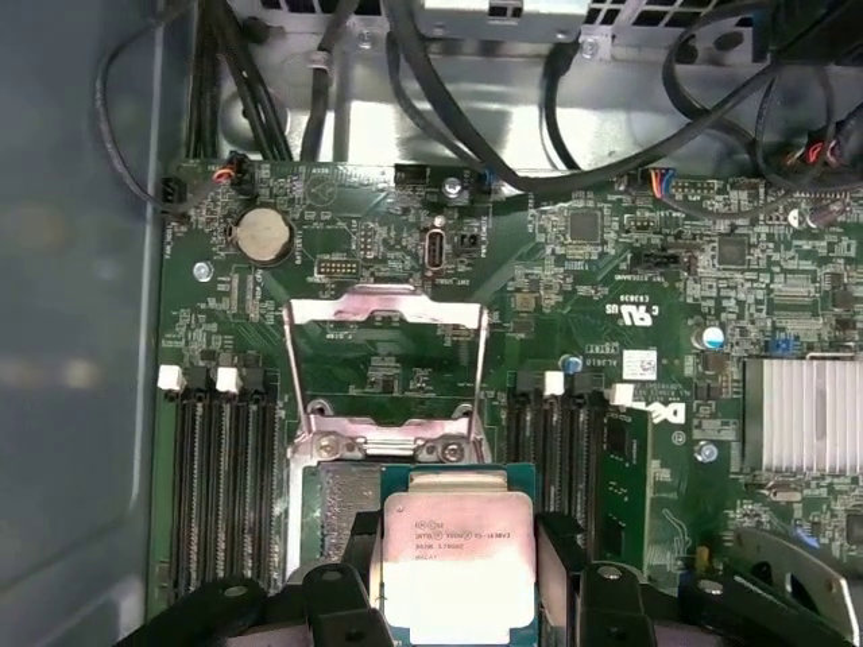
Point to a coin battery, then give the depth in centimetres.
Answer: (259,236), 20.0 cm
